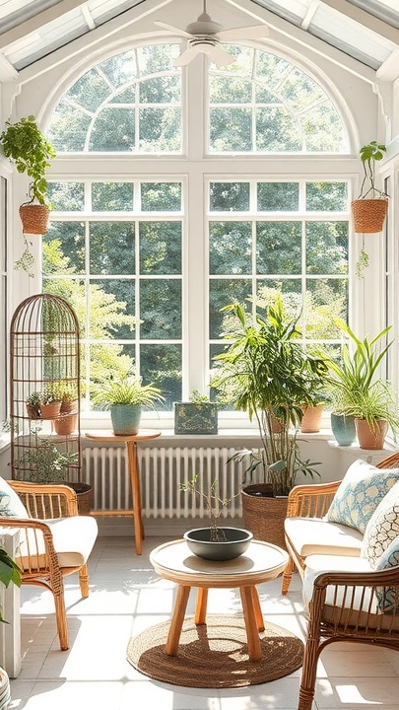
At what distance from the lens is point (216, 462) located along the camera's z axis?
21.6ft

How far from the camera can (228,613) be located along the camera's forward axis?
16.1 ft

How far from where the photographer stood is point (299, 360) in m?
6.19

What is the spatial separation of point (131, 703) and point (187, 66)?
495 centimetres

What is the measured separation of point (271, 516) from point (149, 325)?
6.30 feet

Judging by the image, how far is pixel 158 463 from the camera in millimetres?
6709

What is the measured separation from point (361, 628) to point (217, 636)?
119 cm

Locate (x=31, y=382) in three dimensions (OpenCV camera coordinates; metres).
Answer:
(-1.22, 0.20, 6.38)

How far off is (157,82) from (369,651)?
4.68 m

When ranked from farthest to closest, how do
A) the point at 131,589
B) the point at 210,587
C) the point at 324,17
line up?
the point at 324,17 > the point at 131,589 > the point at 210,587

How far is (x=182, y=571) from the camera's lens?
4050 mm

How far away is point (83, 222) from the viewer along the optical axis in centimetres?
704

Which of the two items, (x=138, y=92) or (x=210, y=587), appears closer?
(x=210, y=587)

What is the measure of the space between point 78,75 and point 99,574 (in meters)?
3.87

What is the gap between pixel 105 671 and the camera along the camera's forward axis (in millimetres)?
4079

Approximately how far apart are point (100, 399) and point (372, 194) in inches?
105

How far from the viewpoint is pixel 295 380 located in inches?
241

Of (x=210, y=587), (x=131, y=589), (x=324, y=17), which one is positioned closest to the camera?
(x=210, y=587)

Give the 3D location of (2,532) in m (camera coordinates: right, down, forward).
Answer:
(-0.91, 0.82, 4.07)

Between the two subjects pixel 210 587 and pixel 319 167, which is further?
pixel 319 167

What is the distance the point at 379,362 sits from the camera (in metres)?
6.60

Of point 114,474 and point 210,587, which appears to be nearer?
point 210,587

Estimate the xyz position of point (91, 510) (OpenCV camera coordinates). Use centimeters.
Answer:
(-80, 115, 650)
